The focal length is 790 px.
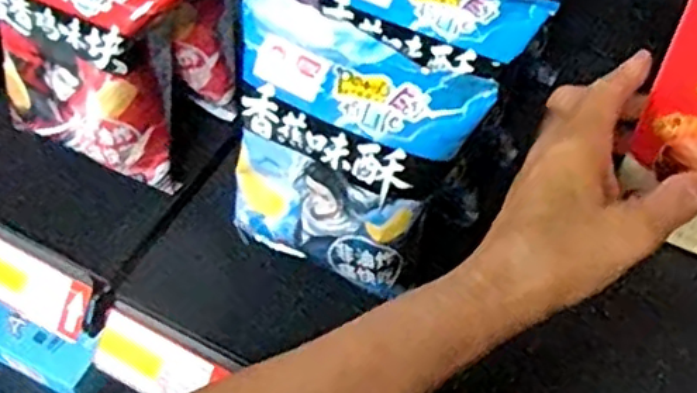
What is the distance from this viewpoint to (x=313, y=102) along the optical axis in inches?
15.89

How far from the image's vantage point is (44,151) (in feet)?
3.02

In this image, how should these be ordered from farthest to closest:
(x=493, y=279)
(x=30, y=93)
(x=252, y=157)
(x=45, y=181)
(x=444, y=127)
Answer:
(x=45, y=181) → (x=30, y=93) → (x=252, y=157) → (x=444, y=127) → (x=493, y=279)

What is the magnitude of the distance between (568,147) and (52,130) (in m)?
0.33

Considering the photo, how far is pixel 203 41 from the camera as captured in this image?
1.742 feet

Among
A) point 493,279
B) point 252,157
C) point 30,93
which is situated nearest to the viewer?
point 493,279

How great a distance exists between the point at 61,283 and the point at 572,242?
1.066 ft

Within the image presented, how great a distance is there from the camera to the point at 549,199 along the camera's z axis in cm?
37.0

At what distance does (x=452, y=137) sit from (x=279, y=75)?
95mm

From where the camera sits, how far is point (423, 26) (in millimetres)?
438

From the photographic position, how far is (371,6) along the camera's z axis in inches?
17.57

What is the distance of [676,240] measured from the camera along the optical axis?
0.49 m

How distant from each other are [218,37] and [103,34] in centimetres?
10.3

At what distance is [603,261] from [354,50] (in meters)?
0.16

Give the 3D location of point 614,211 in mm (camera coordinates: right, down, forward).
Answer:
(122, 7, 364)

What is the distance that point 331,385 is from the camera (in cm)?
32.4

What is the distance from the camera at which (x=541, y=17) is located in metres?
0.42

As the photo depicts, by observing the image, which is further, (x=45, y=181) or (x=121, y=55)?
(x=45, y=181)

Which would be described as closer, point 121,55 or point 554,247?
point 554,247

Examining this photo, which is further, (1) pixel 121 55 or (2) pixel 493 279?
(1) pixel 121 55

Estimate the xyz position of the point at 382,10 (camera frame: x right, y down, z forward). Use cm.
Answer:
(1.9, -10.4, 44.3)

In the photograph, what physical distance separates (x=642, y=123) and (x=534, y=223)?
132mm

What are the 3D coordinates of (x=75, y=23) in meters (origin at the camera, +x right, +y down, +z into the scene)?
(-0.157, -0.100, 0.452)
